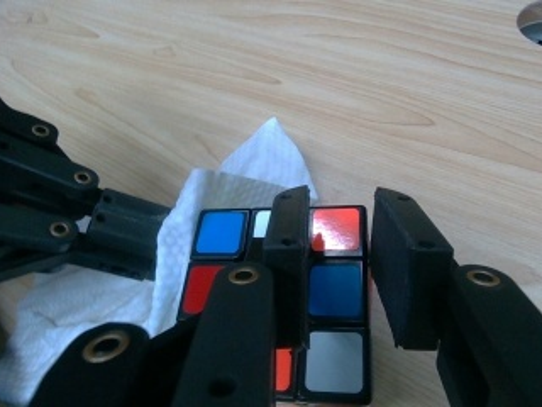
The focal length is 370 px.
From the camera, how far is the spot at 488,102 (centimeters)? Approx. 18.8 cm
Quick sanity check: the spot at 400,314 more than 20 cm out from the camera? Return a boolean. False
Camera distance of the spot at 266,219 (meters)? Approx. 0.100 m
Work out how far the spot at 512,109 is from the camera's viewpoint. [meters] Approx. 0.182 m
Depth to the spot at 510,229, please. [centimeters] Approx. 15.1 cm
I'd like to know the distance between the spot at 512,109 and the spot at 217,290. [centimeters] Approx. 19.0 cm
